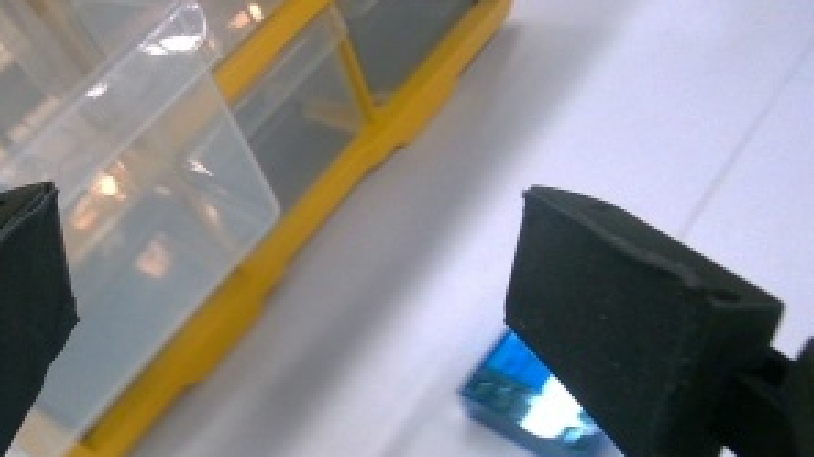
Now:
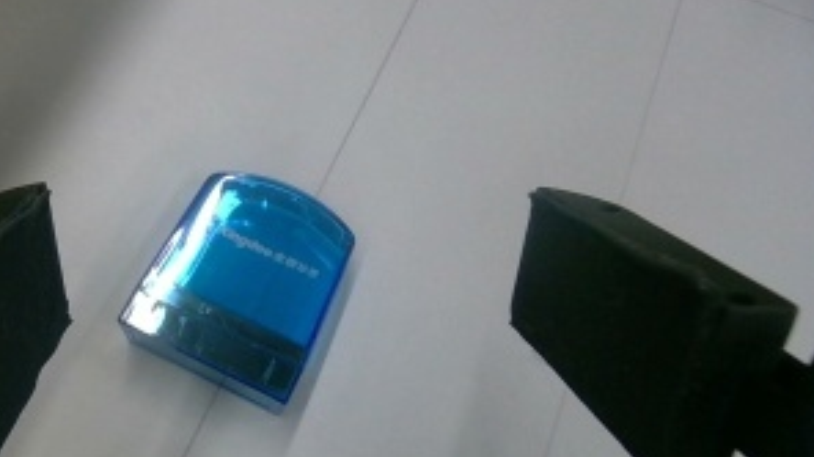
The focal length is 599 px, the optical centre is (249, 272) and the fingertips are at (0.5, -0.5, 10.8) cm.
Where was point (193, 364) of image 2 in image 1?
[514, 431]
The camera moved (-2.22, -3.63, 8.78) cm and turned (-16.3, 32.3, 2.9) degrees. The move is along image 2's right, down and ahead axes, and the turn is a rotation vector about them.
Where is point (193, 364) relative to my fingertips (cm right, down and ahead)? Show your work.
Same point in image 1: (514, 431)
Lens distortion: small
With the camera's turn undone = (514, 431) rotated by (16.3, -32.3, -2.9) degrees = (159, 244)
Parallax in y = 244 − 364 = -120 px
Pixels from centre = 244 − 272 = -28 px
Depth = (focal length × move down − pixels from centre × move ahead) ÷ parallax = (599 × (-3.63) − (-28) × 8.78) ÷ (-120) = (-2174.37 − (-245.84)) ÷ (-120) = -1928.53 ÷ (-120) = 16.1 cm
Right of the camera = (x − centre x) × depth ÷ focal length = (193 − 249) × 16.1 ÷ 599 = -1.5 cm
Down from the camera = (y − centre y) × depth ÷ focal length = (364 − 272) × 16.1 ÷ 599 = 2.5 cm
Offset = (right, down, depth) − fingertips = (-1.5, 2.5, 16.1) − (0.5, -0.5, 10.8) = (-2.0, 3.0, 5.3) cm
Between the fingers? no
